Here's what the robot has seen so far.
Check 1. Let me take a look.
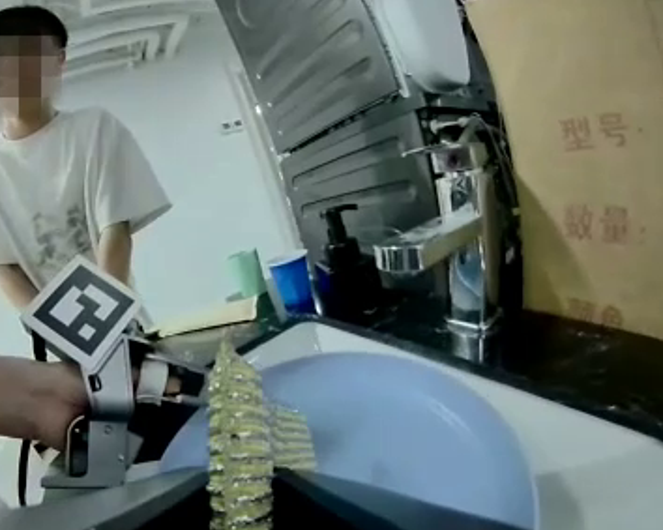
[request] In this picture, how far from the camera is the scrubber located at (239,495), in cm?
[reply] About 6.5 cm.
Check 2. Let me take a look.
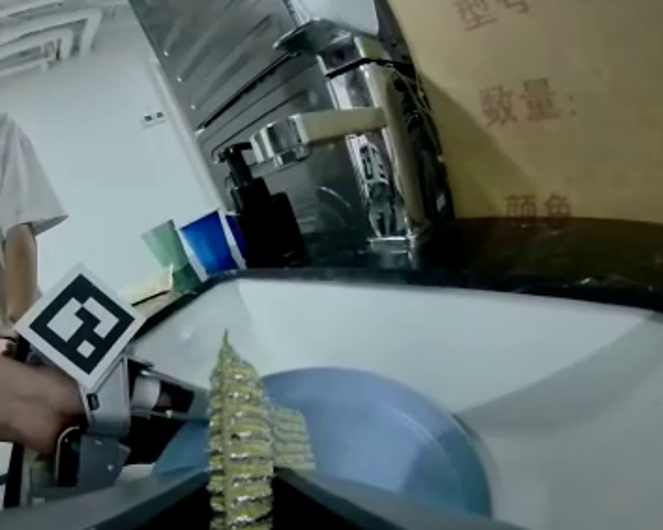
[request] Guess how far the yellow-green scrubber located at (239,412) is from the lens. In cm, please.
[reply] About 8.2 cm.
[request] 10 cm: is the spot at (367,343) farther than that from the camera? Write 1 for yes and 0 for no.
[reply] 1
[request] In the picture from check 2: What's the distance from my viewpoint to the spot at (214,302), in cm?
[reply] About 35.2 cm.
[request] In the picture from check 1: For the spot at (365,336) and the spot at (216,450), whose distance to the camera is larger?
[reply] The spot at (365,336).
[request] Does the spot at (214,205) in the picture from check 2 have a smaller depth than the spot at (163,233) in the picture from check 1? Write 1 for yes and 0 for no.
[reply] 0
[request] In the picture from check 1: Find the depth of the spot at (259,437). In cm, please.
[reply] About 8.1 cm.
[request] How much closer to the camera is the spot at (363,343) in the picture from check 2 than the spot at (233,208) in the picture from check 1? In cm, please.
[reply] 199.9 cm.
